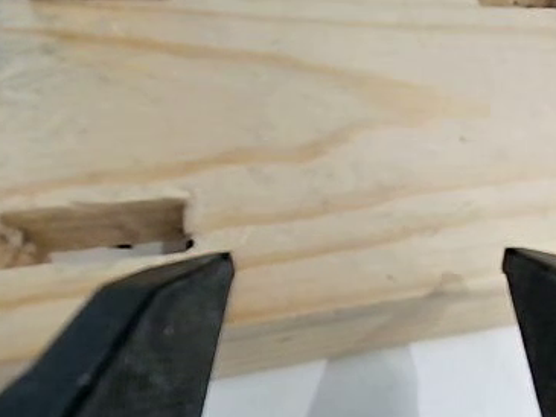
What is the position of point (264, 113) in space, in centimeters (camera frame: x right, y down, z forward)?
(-0.3, -2.4, 12.3)

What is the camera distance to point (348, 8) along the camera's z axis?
0.500ft

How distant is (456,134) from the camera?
0.12m

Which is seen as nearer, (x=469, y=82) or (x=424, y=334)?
(x=424, y=334)

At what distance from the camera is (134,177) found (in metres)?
0.11

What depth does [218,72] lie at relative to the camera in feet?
0.43

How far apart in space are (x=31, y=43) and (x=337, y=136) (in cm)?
8.0

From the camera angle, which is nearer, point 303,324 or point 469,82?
point 303,324

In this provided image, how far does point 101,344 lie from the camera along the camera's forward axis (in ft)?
0.20

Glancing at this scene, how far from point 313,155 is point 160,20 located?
62mm

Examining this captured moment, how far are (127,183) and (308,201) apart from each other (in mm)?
39

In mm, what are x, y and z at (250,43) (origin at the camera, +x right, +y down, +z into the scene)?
(-7, -47, 138)

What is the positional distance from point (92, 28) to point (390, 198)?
0.09 meters

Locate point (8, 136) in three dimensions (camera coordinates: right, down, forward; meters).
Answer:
(-0.058, -0.015, 0.114)

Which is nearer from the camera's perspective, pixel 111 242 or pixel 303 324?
pixel 303 324

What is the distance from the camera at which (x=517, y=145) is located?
12.1cm

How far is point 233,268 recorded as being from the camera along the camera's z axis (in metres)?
0.10

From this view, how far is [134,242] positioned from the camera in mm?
118

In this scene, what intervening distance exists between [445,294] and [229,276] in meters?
0.05

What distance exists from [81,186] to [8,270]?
0.85 inches

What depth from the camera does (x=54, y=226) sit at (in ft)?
0.36
